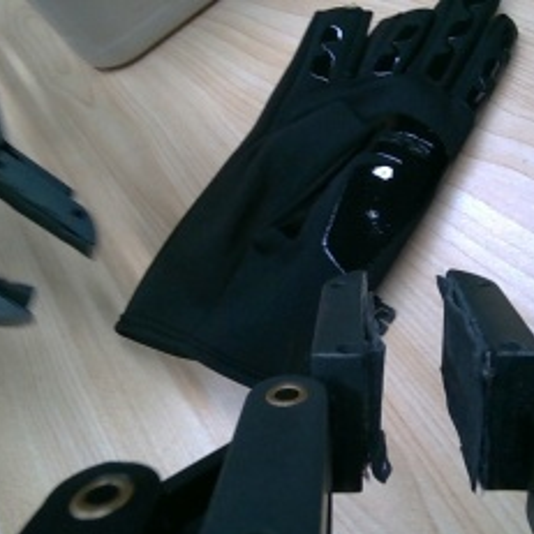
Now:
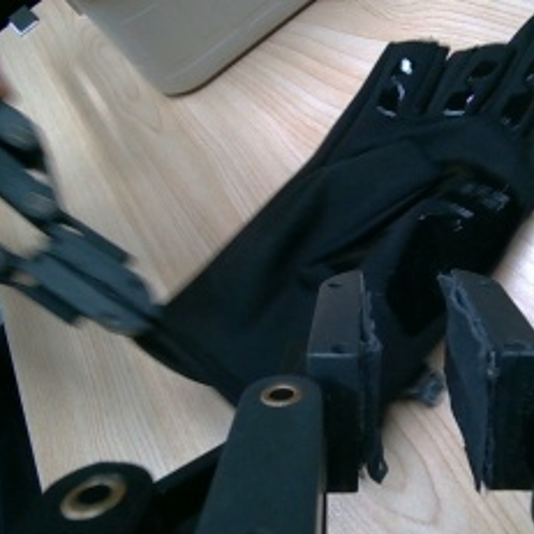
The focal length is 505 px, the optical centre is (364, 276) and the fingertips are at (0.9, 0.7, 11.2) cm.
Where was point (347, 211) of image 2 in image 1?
[292, 175]
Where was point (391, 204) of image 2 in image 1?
[331, 164]
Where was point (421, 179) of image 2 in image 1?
[356, 135]
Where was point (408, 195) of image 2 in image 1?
[344, 152]
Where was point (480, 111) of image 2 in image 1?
[407, 70]
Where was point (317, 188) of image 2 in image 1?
[263, 156]
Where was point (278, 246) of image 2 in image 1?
[234, 215]
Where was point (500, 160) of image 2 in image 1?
[425, 111]
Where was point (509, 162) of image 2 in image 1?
[433, 112]
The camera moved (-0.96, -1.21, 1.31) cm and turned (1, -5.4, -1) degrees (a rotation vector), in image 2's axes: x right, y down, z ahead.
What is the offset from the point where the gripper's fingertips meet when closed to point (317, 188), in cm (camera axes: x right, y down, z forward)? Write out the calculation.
In image 1: (263, 156)
Lens distortion: small
Without the rotation = (263, 156) rotated by (-1, 5.4, 1) degrees = (314, 166)
Disparity in y = 166 - 188 = -22 px
Pixels from centre = 166 - 276 = -110 px
Depth = (focal length * move down - pixels from centre * move ahead) / disparity = (505 * (-1.21) - (-110) * 1.31) / (-22) = (-611.05 - (-144.1)) / (-22) = -466.95 / (-22) = 21.2 cm
Right of the camera = (x - centre x) * depth / focal length = (317 - 364) * 21.2 / 505 = -2.0 cm
Down from the camera = (y - centre y) * depth / focal length = (188 - 276) * 21.2 / 505 = -3.7 cm
From the fingertips = (right, down, depth) - fingertips = (-2.0, -3.7, 21.2) - (0.9, 0.7, 11.2) = (-2.9, -4.4, 10.0) cm
Between the fingers? no
